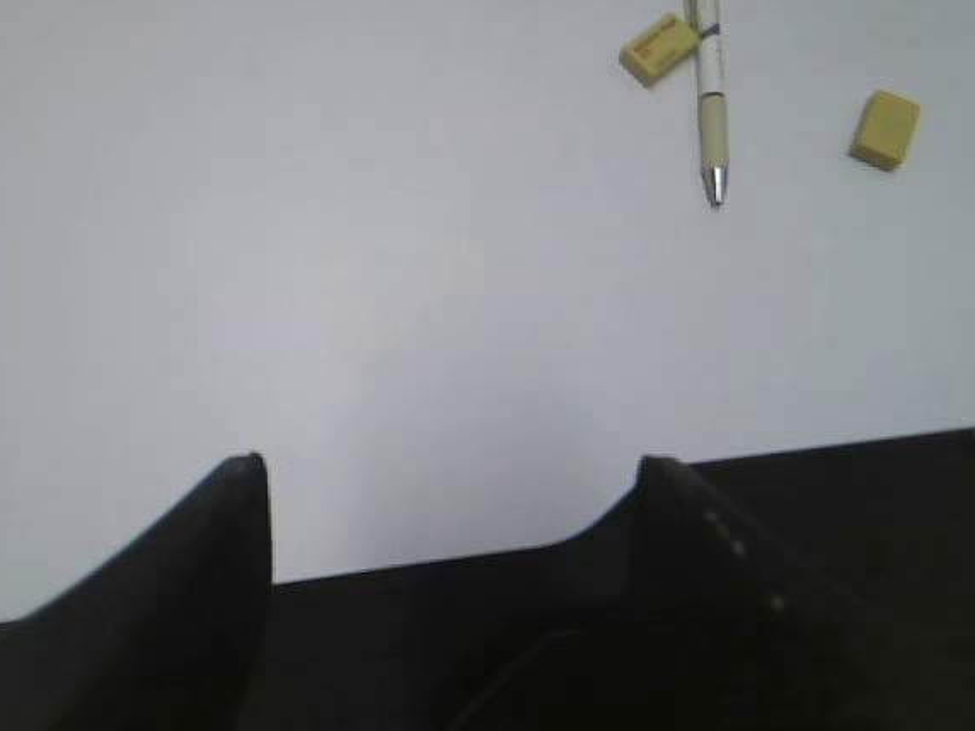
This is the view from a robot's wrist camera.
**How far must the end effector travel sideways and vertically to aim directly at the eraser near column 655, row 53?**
Right 101 mm and up 36 mm.

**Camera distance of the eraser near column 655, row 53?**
392 mm.

